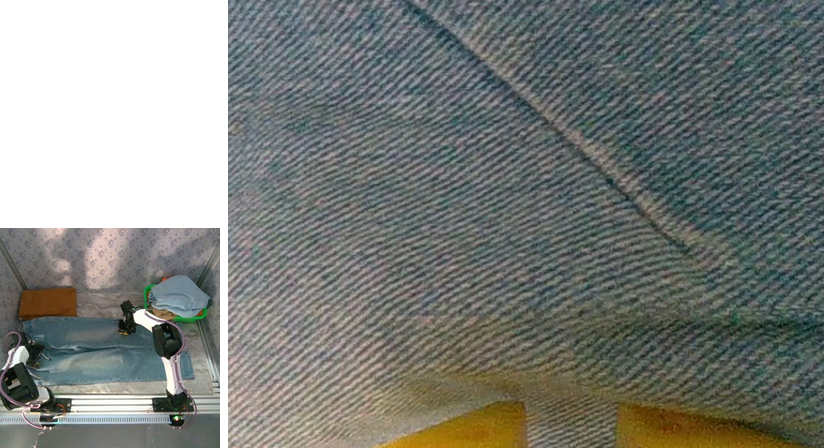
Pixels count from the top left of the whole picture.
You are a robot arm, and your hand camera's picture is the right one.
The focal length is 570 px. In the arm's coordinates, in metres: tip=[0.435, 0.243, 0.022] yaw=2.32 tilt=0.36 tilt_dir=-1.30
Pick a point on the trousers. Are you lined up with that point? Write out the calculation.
Trousers: pixel (570, 444)
Spot straight below the gripper: (580, 414)
Error right in the picture: about -0.001 m
Error up in the picture: about -0.006 m
Picture right, in the arm's axes = (cos(yaw), sin(yaw)) = (cos(2.32), sin(2.32)) = (-0.681, 0.732)
Picture up, in the arm's axes = (-sin(yaw), cos(yaw)) = (-0.732, -0.681)
Move = error right * picture right + error up * picture up = -0.001 * (-0.681, 0.732) + (-0.006) * (-0.732, -0.681) = (0.005, 0.003) m
Target = tip + move = (0.435, 0.243) + (0.005, 0.003) = (0.440, 0.246) m
Distance to move = sqrt(0.005^2 + 0.003^2) = 0.006 m
Lined up (within 0.02 m)? 0.006 < 0.02, so yes
